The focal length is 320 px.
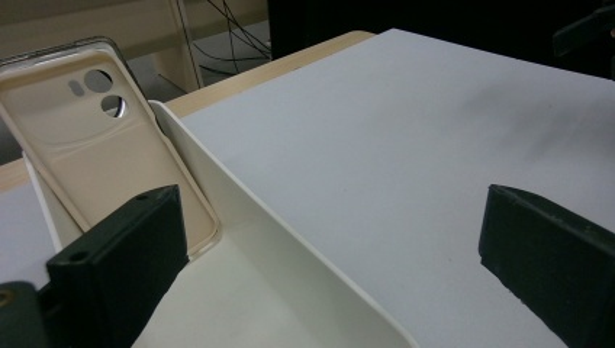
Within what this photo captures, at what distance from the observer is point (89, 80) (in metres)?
0.244

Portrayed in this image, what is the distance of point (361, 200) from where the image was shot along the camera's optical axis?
0.302 meters

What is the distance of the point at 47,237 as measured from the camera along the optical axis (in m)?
0.281

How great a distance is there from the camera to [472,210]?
0.950 ft

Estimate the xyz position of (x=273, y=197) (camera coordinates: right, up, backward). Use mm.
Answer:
(-33, -23, -307)

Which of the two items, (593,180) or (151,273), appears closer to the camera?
(151,273)

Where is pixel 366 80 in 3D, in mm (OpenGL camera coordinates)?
(93, 148, -495)

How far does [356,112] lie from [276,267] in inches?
11.00

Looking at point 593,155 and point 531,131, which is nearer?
point 593,155

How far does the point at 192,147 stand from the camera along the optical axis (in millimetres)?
229

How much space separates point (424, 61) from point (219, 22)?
4.789ft

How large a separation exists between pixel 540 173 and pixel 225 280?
326mm

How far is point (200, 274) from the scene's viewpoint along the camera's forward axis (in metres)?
0.244

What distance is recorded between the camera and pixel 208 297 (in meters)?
0.230

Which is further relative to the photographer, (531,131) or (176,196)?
(531,131)

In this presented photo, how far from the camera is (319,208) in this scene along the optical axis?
29.6cm

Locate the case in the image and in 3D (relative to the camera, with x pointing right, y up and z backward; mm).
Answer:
(93, 145), at (-156, 21, -229)

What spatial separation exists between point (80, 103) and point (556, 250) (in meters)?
0.279
